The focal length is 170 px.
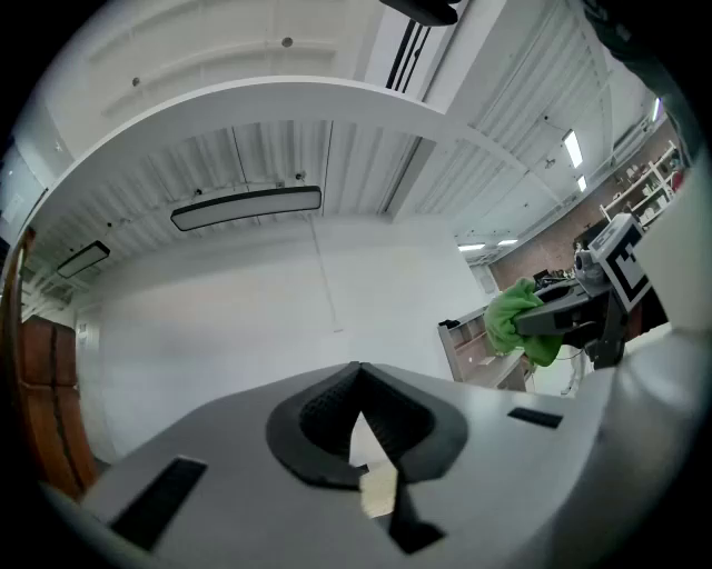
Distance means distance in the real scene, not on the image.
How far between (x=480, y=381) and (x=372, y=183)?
2.151 meters

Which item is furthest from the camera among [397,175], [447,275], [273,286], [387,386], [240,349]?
[447,275]

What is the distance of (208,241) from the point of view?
4.614 ft

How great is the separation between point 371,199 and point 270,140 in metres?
1.183

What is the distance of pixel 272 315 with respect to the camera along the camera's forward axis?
1289 millimetres

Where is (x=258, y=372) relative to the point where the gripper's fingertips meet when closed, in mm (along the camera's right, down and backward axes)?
(-751, 633, -979)

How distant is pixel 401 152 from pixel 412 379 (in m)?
1.833

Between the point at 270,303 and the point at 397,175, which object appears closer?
the point at 270,303

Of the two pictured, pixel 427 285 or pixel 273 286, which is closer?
pixel 273 286

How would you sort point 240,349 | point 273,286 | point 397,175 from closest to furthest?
point 240,349 → point 273,286 → point 397,175

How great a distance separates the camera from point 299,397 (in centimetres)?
6.6

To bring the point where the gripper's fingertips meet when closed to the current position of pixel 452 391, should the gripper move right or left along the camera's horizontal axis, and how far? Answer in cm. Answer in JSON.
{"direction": "right", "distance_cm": 3.8}

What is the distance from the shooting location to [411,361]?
4.501 ft

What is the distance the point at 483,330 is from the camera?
1.582 m

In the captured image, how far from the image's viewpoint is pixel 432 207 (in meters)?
2.191

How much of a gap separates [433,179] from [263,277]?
2.129 meters

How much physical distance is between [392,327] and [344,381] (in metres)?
1.460

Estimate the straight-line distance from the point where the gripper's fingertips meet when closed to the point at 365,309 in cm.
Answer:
138.7

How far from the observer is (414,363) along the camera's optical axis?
4.495 feet

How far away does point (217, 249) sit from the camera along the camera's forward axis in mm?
1397

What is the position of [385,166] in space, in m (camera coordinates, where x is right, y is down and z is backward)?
(0.285, -1.147, -1.442)

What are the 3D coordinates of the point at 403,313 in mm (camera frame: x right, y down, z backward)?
(444, 293, -1544)

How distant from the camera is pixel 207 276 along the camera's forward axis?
127.4cm

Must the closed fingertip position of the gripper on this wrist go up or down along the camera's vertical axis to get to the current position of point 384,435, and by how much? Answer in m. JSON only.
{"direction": "down", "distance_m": 0.038}

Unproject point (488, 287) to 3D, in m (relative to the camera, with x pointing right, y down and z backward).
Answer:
(4.510, 0.145, -4.865)

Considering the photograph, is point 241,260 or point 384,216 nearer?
point 241,260

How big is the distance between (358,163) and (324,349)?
65.04 inches
